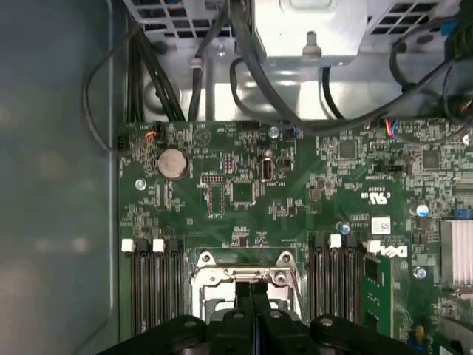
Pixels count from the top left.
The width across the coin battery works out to 0.02 meters.
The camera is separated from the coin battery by 0.20 meters.
